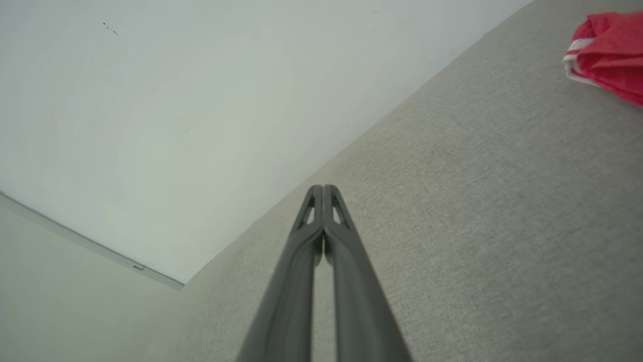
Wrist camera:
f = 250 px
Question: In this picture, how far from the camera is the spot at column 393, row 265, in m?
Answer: 0.215 meters

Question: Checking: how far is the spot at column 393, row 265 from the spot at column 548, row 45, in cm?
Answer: 28.0 centimeters

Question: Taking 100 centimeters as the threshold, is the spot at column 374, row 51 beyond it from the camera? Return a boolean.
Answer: False

